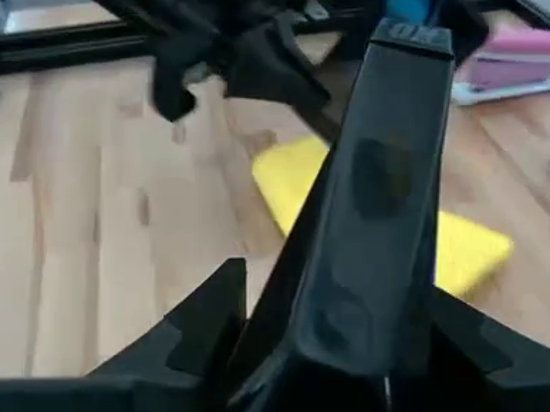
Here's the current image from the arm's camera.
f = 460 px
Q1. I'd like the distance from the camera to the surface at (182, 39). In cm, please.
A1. 30.4 cm

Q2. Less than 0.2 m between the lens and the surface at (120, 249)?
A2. no

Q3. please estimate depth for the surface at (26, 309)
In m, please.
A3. 0.344 m

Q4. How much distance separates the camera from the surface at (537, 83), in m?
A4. 0.515 m

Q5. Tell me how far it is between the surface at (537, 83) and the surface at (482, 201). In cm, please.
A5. 19.9 cm

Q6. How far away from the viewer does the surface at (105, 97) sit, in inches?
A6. 21.1 in

